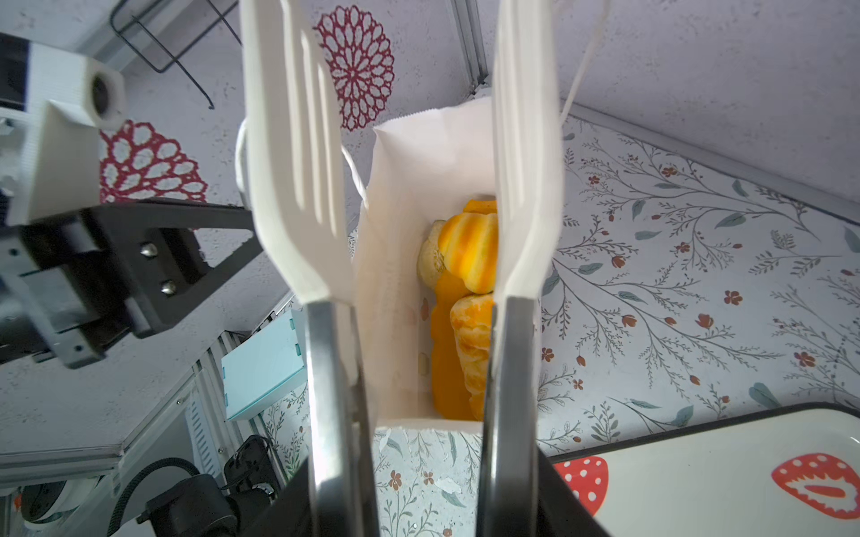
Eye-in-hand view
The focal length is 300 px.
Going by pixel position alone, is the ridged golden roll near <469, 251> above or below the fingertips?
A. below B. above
B.
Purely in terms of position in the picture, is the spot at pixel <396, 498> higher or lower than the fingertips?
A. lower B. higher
A.
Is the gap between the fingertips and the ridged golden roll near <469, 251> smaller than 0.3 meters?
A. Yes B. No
A.
